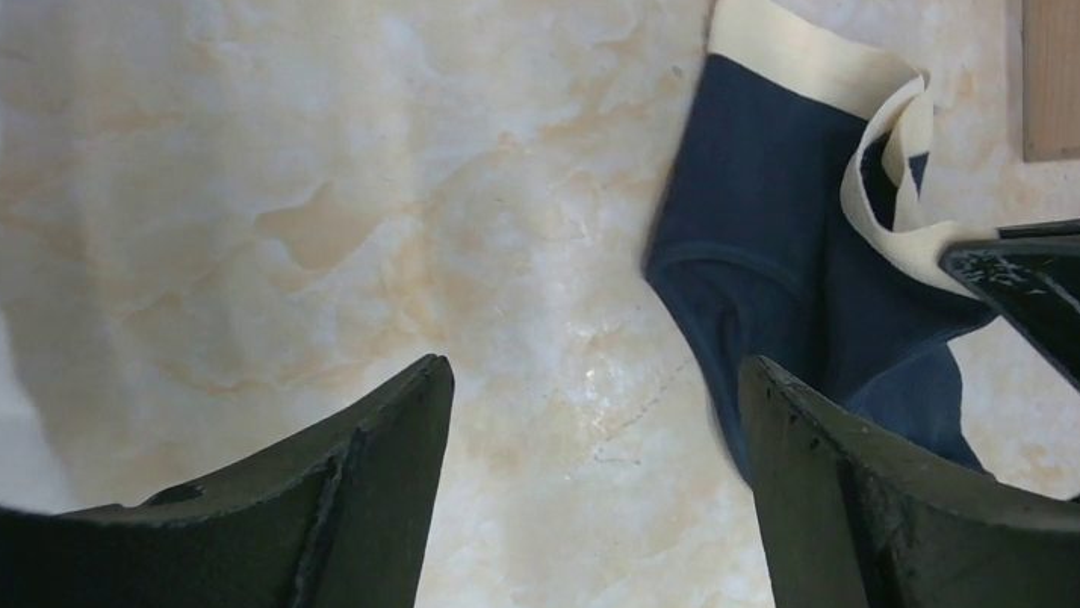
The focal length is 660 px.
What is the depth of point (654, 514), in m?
0.306
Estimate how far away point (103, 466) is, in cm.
21.7
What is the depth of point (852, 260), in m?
0.313
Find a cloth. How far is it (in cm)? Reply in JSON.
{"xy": [793, 274], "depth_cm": 32.2}
